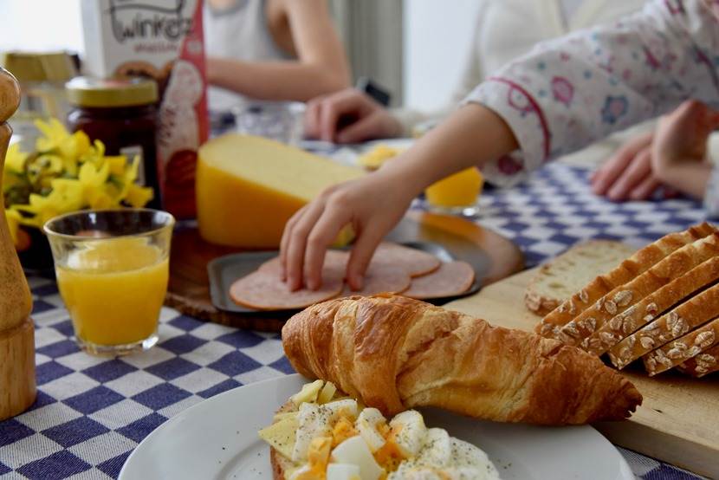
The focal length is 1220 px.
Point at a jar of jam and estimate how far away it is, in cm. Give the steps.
Pixel: (119, 120)
Opposite edges: (84, 77), (160, 204)
Size in the image = √((160 − 84)² + (204 − 77)²) = 148 px
Real size ≈ 10.9 cm
Depth = focal length × real size / size in the image = 1220 × 10.9 / 148 = 89.9 cm
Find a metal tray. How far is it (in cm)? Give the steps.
Pixel: (254, 260)
Opposite edges: (210, 278), (485, 265)
Size in the image = √((485 − 210)² + (278 − 265)²) = 275 px
Real size ≈ 19.4 cm
Depth = focal length × real size / size in the image = 1220 × 19.4 / 275 = 86.1 cm
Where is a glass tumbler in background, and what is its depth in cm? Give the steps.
Pixel: (112, 275)
Opposite edges: (108, 210), (119, 354)
Size in the image = √((119 − 108)² + (354 − 210)²) = 144 px
Real size ≈ 8.7 cm
Depth = focal length × real size / size in the image = 1220 × 8.7 / 144 = 73.7 cm
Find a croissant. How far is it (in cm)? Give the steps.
Pixel: (451, 363)
Opposite edges: (282, 332), (641, 399)
Size in the image = √((641 − 282)² + (399 − 332)²) = 365 px
Real size ≈ 18.3 cm
Depth = focal length × real size / size in the image = 1220 × 18.3 / 365 = 61.2 cm
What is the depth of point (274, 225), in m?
0.943
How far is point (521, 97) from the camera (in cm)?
88.9
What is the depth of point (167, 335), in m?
0.766
